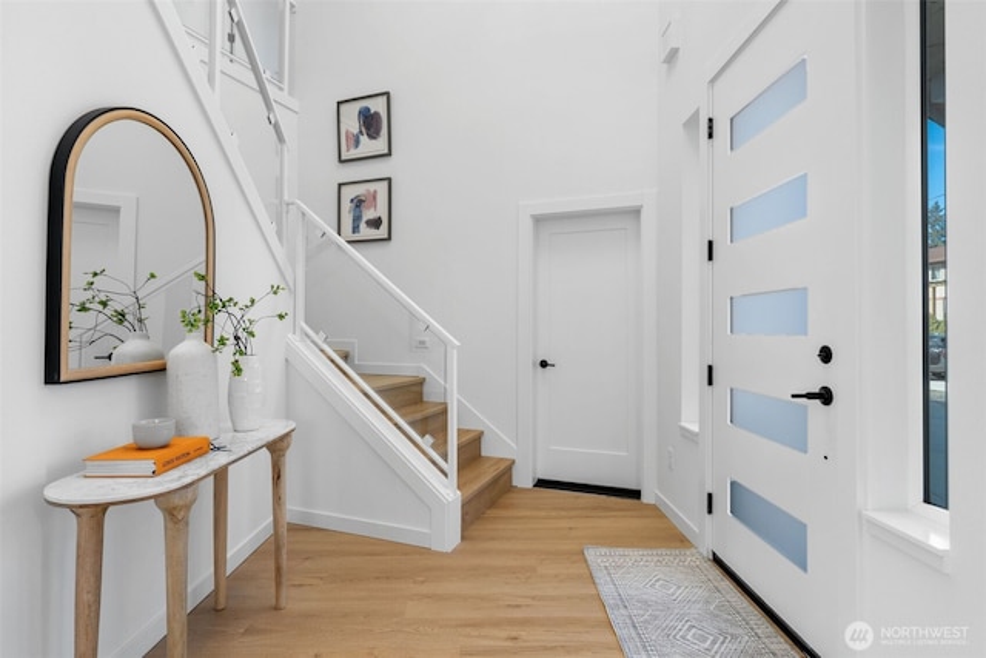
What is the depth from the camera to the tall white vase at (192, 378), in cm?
168.3
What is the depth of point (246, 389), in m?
1.93
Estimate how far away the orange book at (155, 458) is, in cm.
134.9
